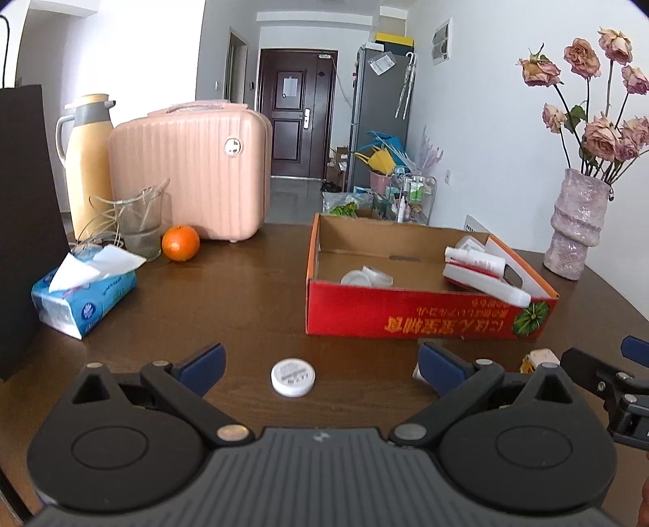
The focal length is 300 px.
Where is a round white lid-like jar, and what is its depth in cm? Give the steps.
Position in the image: (293, 376)
Edges: (270, 378), (315, 378)
Size in pixels = 315 - 270 = 45 px
Real size ≈ 4.1 cm
Depth = focal length * real size / size in pixels = 300 * 4.1 / 45 = 27.3 cm
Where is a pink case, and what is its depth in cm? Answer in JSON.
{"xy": [195, 174], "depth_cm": 46.1}
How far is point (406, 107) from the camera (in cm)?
263.9
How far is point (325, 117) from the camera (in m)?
4.25
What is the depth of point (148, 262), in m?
0.45
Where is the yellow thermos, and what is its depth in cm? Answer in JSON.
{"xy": [87, 162], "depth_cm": 43.6}
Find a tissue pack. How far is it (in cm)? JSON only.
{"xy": [83, 290], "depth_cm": 27.8}
